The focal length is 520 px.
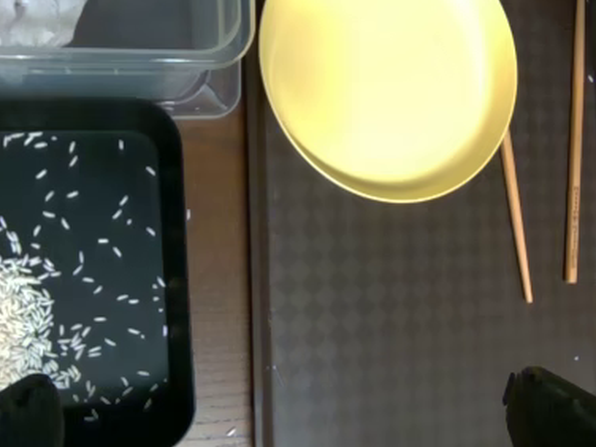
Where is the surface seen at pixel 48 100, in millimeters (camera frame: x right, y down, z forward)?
(-134, -66, 270)

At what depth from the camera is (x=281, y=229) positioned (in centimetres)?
32.7

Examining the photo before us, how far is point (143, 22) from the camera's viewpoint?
11.79 inches

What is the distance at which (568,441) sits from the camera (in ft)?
0.24

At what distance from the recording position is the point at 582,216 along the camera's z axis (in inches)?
15.92

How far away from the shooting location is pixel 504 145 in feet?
1.24

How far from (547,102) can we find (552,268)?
0.13 metres

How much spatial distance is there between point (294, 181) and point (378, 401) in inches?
6.19

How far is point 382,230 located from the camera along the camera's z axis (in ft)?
1.15

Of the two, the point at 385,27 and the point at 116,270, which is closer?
the point at 116,270

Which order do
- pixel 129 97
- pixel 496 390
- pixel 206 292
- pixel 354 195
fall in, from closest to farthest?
pixel 129 97
pixel 206 292
pixel 354 195
pixel 496 390

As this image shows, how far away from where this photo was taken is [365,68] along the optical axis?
1.129 ft

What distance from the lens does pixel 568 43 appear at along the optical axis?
40.3 cm

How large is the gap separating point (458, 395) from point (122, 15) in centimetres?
33.3

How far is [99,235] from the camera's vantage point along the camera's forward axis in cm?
29.2

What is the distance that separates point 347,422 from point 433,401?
65 mm

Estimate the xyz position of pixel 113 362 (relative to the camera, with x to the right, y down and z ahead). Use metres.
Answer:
(-0.107, 0.080, 0.294)

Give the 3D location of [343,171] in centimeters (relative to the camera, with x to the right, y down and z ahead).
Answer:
(2.9, -3.4, 33.7)

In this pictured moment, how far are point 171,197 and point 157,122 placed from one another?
4.4cm

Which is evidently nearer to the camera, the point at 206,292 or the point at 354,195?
the point at 206,292

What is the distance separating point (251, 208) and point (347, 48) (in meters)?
0.12

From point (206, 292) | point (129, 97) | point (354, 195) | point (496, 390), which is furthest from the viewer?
point (496, 390)

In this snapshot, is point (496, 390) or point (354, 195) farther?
point (496, 390)
